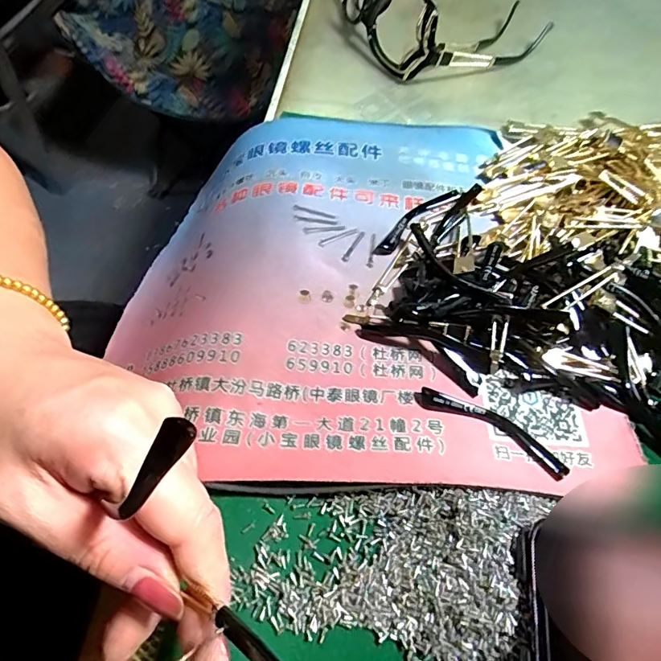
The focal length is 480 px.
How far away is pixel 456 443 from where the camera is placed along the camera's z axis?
8.77 inches

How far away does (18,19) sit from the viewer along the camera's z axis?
120.8 centimetres

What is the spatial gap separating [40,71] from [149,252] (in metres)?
0.827

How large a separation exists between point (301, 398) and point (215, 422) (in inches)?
1.66

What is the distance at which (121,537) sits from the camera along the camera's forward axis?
15.6cm

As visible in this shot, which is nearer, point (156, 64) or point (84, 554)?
point (84, 554)

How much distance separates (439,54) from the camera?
35.9cm

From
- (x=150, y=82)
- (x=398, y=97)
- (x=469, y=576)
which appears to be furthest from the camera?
(x=150, y=82)

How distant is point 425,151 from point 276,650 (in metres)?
0.295

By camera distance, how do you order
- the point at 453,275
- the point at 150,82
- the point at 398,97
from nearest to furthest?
the point at 453,275
the point at 398,97
the point at 150,82

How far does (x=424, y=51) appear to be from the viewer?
361 mm

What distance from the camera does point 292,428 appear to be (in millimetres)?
225

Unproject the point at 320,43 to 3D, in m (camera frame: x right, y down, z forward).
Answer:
(-0.008, -0.242, 0.403)

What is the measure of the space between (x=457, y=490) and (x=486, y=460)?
22 millimetres

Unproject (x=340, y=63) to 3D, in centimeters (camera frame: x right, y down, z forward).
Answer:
(0.8, -21.8, 39.1)

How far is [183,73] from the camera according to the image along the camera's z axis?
3.667 ft

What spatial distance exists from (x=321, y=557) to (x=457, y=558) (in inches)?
2.19

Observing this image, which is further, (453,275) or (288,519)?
(453,275)

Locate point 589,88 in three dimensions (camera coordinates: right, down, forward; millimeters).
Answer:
(205, -192, 378)

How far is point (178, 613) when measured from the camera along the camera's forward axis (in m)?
0.155

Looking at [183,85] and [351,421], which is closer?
[351,421]

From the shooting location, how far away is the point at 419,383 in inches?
9.47

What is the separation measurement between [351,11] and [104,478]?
43.9cm
